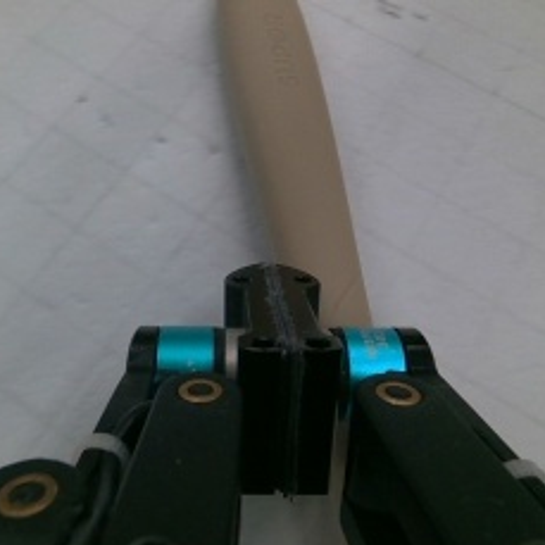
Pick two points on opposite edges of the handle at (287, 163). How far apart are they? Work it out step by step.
True size ≈ 1.9 cm
Endpoints: (256, 172), (337, 151)
Size in pixels = sqrt((337 - 256)^2 + (172 - 151)^2) = 84 px
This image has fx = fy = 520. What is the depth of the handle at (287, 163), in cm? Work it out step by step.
Depth = focal length * true size / size in pixels = 520 * 1.9 / 84 = 11.8 cm
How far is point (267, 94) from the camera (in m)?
0.127
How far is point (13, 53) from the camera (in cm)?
14.6
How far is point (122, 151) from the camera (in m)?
0.136
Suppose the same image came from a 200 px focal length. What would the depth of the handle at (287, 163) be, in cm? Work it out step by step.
Depth = focal length * true size / size in pixels = 200 * 1.9 / 84 = 4.5 cm
